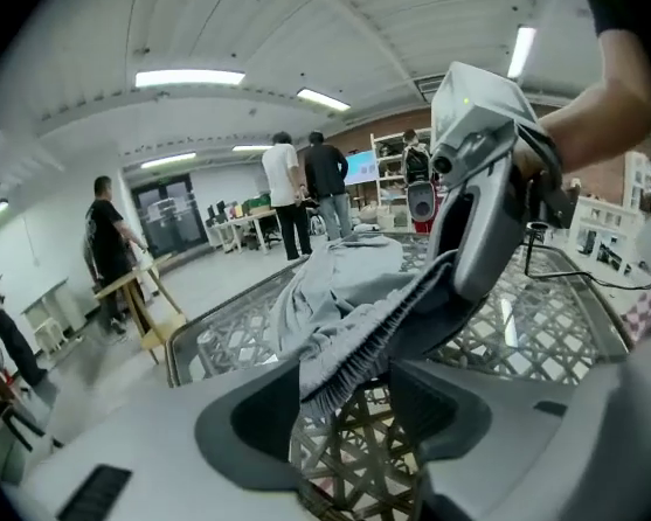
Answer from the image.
Is the camera closer to pixel (x=296, y=134) than to pixel (x=240, y=145)? Answer yes or no. No.
Need depth of pixel (x=263, y=328) from the camera. (Unit: m) Roughly 0.25 m.
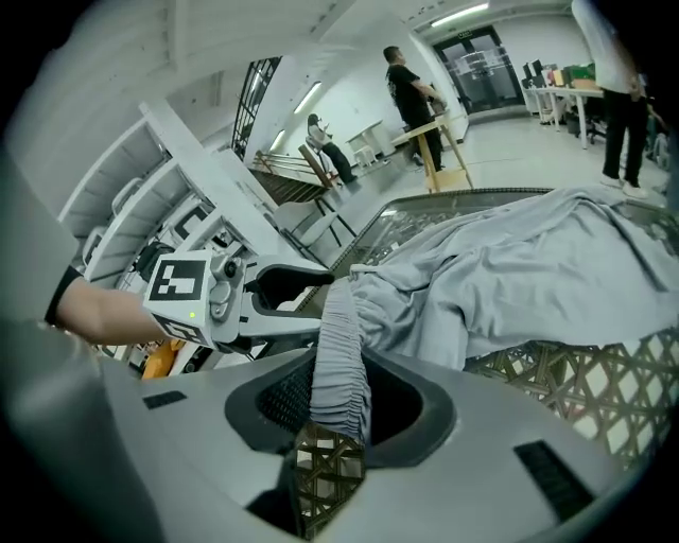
Is the camera closer to pixel (x=306, y=246) than to pixel (x=289, y=318)? Answer yes or no. No.
Need depth of pixel (x=297, y=186) from the camera. (Unit: m) Roughly 4.11 m.
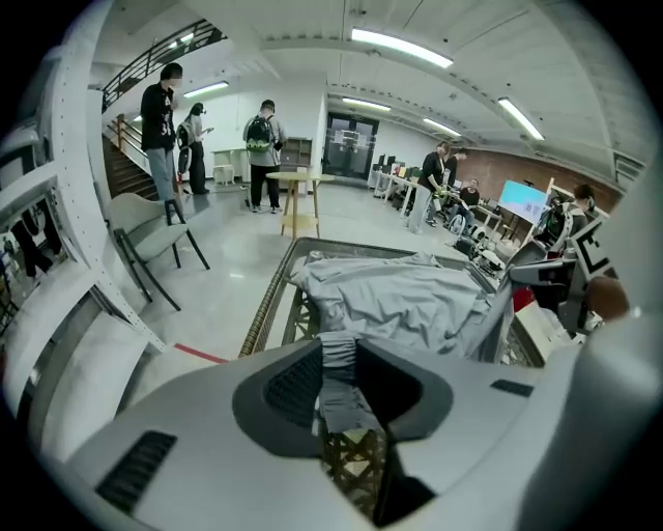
Is the camera closer to the pants near (x=399, y=300) than to pixel (x=255, y=301)? Answer yes or no. Yes.
Need depth of pixel (x=242, y=164) from the camera. (Unit: m) Roughly 2.81 m.
